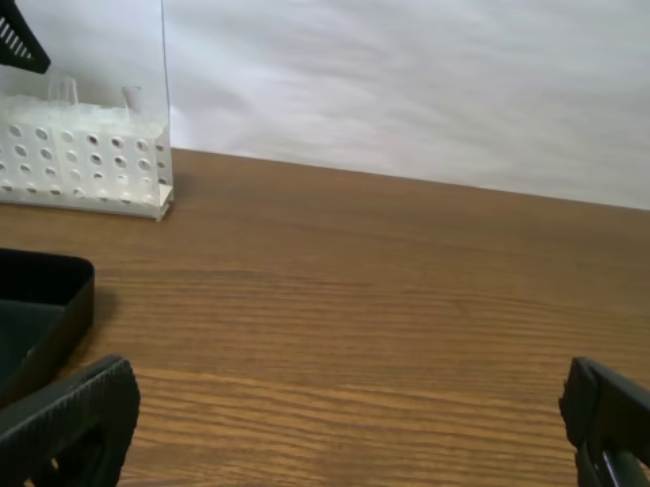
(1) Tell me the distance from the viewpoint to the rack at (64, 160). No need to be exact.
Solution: 430 mm
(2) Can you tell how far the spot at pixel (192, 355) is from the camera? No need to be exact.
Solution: 316 mm
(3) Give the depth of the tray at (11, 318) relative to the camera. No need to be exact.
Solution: 325 mm
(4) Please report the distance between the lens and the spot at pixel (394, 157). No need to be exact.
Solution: 625 mm
